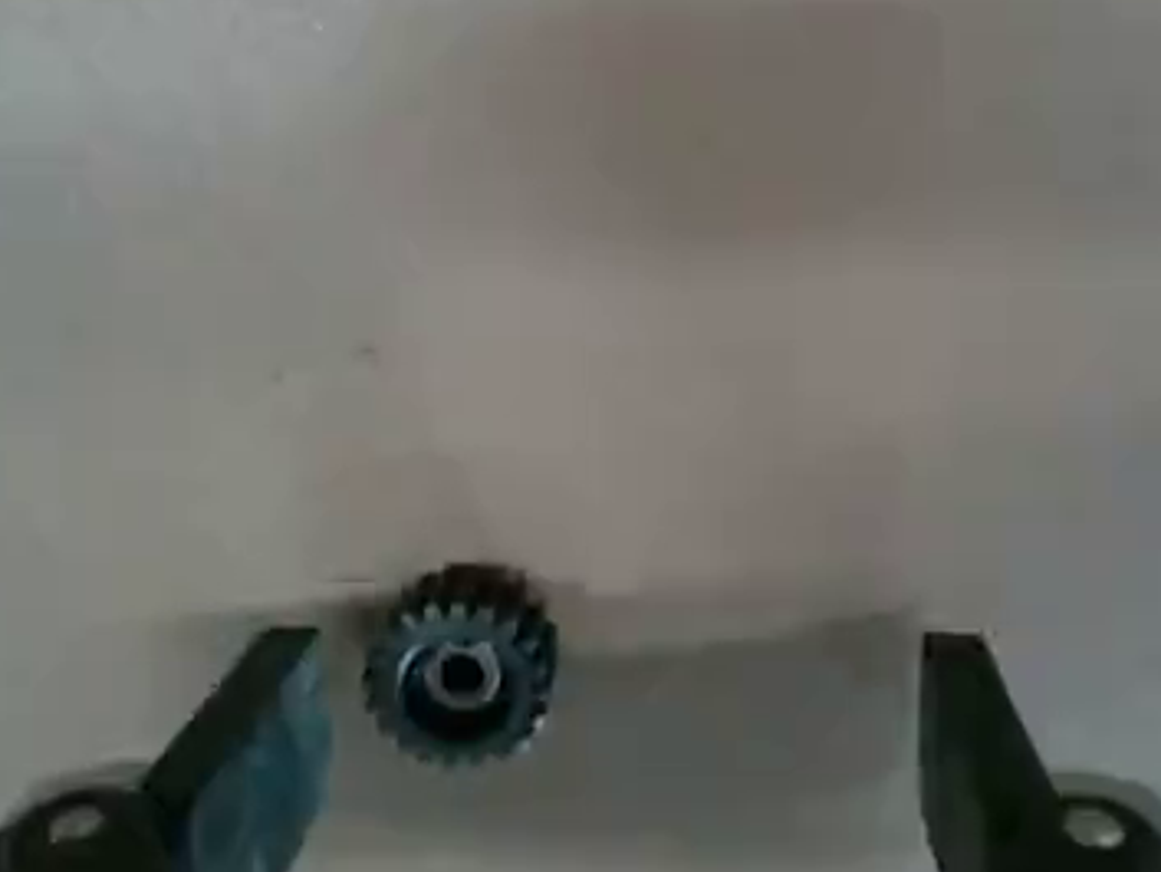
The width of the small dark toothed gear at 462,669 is 21 mm.
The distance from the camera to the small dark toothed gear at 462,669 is 150 mm.
